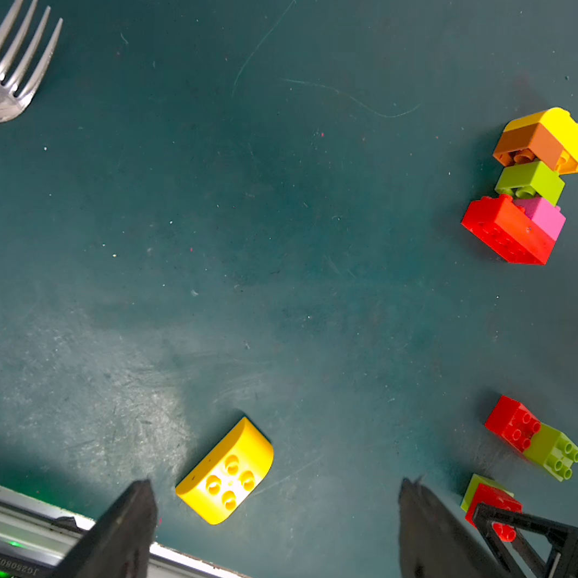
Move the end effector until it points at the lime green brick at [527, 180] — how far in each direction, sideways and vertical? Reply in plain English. Needs 7.0 inches to the right and 1.6 inches up to point at the lime green brick at [527, 180].
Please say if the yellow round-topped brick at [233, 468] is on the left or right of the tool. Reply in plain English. The answer is left.
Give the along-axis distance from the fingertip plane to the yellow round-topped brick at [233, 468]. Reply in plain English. 3.9 inches in the pointing direction.
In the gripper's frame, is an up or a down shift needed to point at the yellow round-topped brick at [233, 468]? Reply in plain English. For pointing at the yellow round-topped brick at [233, 468], the required vertical shift in the tool frame is down.
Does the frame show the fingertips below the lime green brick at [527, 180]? Yes.
